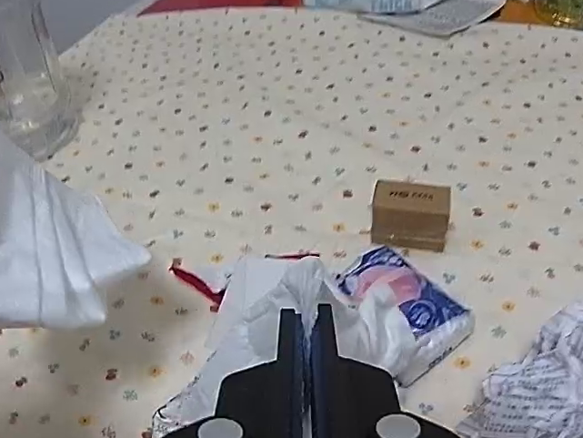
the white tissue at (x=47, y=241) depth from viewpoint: 222 mm
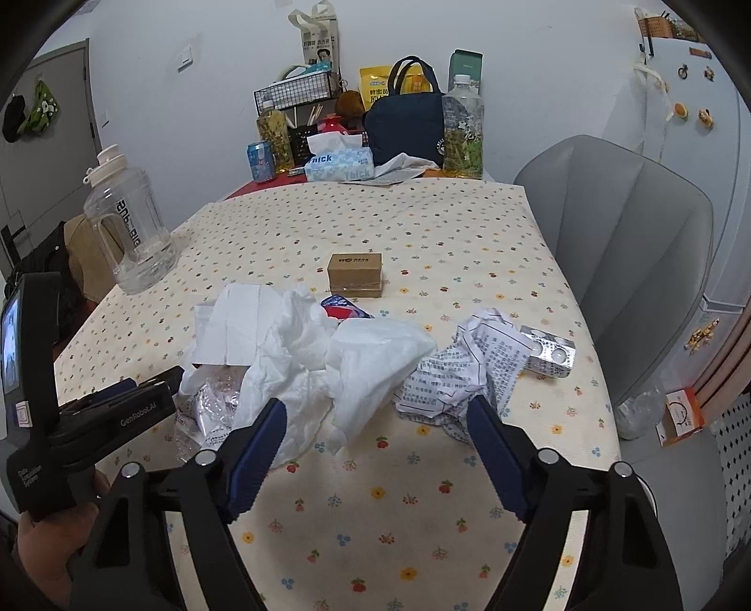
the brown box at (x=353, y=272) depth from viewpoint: 243 mm
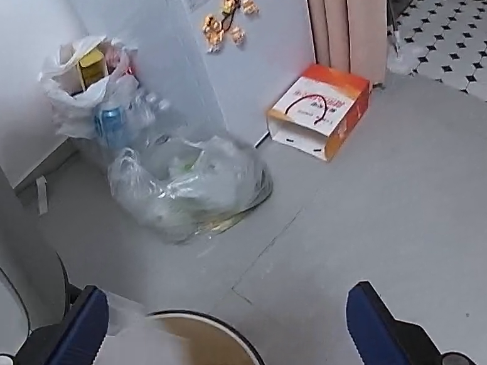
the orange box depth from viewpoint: 1043 mm
